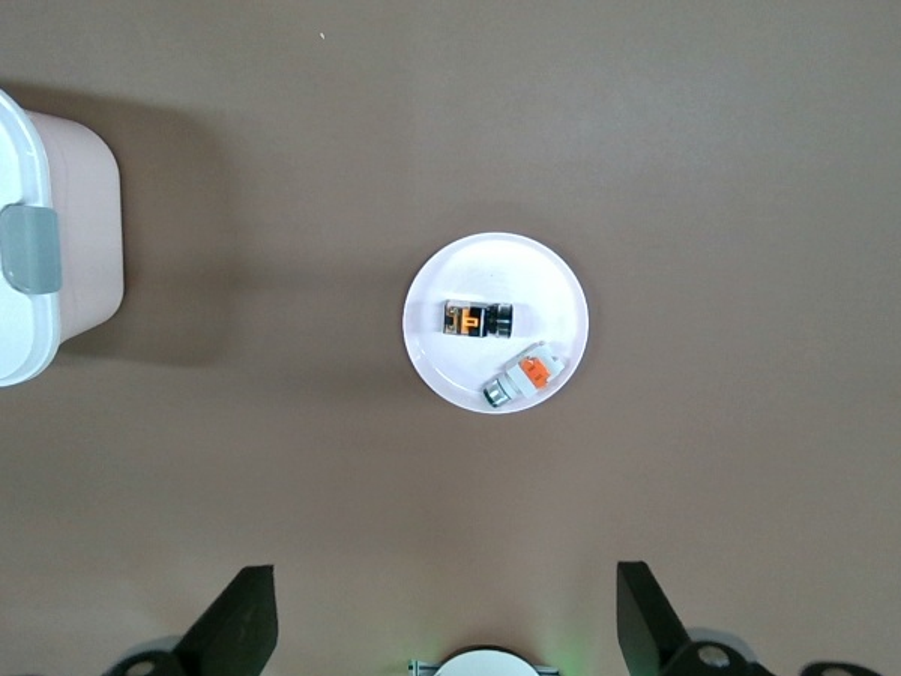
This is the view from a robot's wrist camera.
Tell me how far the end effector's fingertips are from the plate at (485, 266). roughly 0.440 m
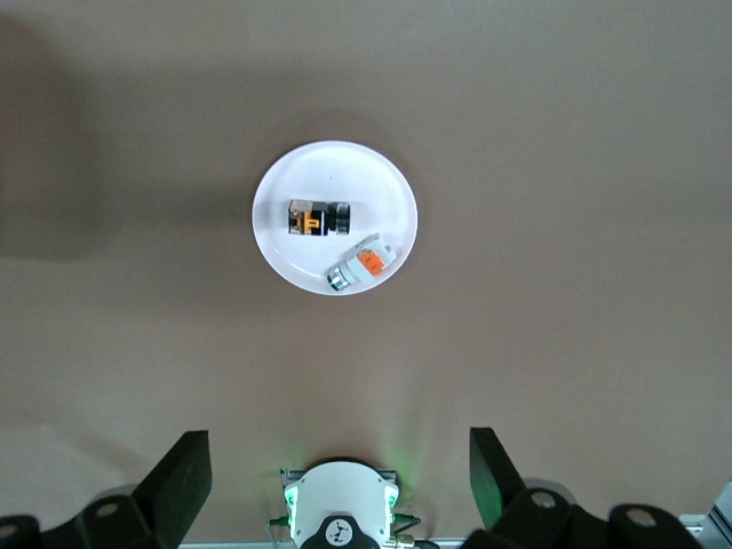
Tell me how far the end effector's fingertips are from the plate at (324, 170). roughly 0.362 m
